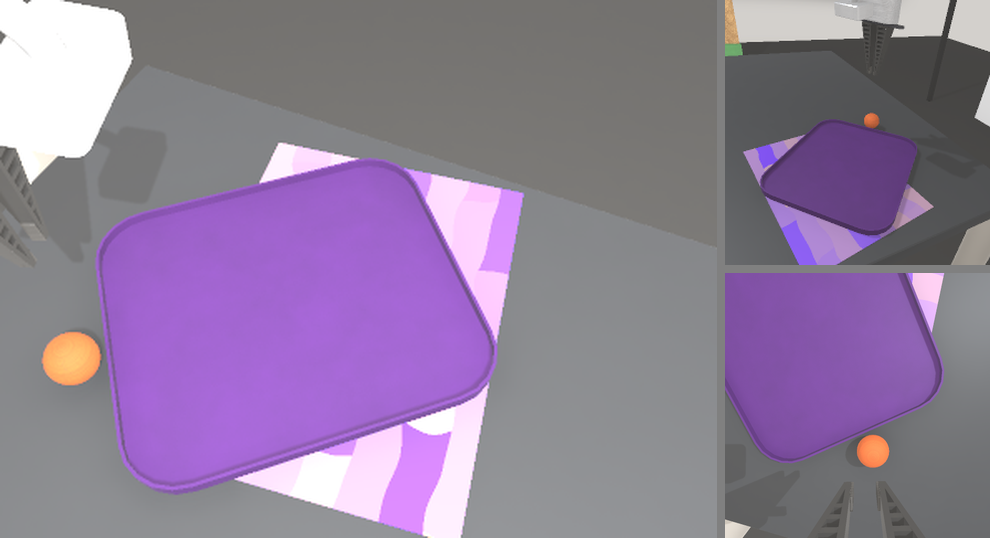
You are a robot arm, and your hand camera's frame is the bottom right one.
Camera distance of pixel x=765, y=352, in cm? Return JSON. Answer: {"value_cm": 26.7}
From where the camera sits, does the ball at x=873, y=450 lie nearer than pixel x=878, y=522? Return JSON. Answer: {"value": true}
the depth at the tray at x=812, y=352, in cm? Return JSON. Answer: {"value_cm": 26.5}
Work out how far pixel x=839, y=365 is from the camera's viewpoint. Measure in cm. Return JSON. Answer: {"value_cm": 26.6}
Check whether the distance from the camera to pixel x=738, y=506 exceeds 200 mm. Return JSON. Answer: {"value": true}
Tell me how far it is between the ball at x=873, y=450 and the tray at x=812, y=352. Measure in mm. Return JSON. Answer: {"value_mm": 139}
